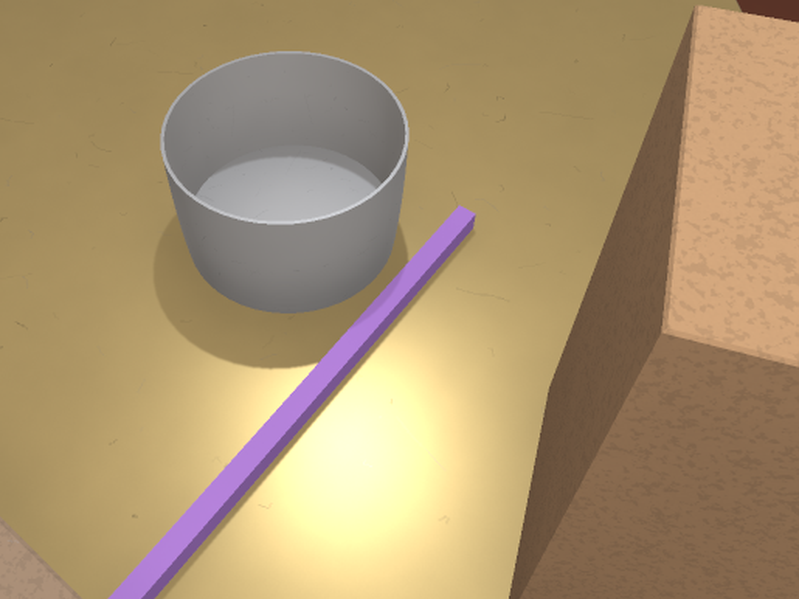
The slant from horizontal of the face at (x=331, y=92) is 89 deg.
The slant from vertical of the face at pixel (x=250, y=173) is 90 deg.
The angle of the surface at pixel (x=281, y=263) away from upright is 2 deg.
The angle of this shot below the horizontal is 55 deg.
